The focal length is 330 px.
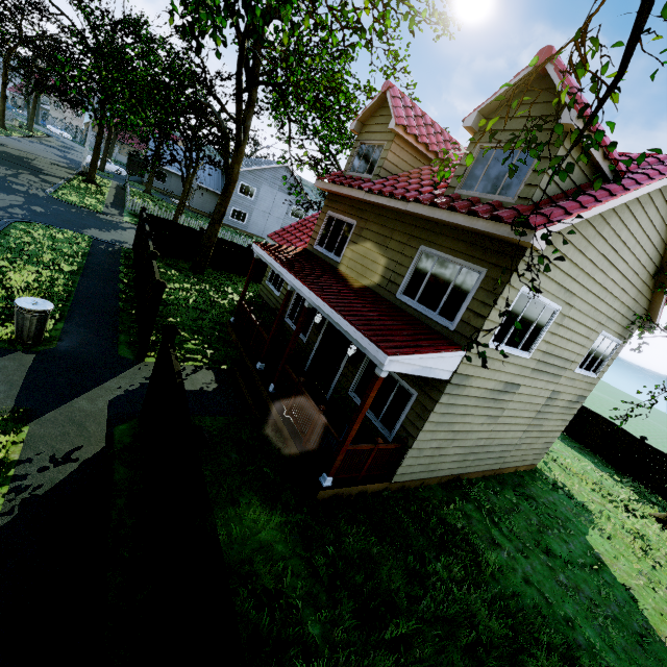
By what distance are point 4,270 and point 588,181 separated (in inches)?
612

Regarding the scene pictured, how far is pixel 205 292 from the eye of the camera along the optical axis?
1533 cm

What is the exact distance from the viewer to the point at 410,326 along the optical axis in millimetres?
7242

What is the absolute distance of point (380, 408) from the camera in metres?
8.40

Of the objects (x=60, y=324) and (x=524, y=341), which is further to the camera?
(x=60, y=324)

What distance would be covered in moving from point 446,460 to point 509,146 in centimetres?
705

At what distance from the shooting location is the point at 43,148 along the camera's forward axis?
39062mm

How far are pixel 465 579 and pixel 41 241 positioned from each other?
59.0ft

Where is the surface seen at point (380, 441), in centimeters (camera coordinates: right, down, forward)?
(100, 227, 700)

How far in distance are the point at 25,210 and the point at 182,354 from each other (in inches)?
564

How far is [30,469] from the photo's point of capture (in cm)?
512

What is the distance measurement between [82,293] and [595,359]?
652 inches

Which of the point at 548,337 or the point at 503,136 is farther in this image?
the point at 548,337

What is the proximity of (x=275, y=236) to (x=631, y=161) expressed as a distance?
47.1 feet

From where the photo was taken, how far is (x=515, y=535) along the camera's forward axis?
8344mm

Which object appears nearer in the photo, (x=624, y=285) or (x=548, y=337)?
(x=548, y=337)

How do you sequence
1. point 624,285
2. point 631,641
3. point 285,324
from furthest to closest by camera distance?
1. point 285,324
2. point 624,285
3. point 631,641

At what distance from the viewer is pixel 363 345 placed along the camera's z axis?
6.21m

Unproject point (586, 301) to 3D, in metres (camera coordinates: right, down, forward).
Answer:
(6.25, -0.79, 8.25)

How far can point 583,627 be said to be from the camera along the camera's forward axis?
21.2 feet

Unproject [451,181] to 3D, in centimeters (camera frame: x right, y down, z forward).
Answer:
(276, -354, 778)

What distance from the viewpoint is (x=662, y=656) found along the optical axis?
671cm

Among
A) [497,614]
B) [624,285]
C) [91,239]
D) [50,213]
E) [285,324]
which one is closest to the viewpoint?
[497,614]
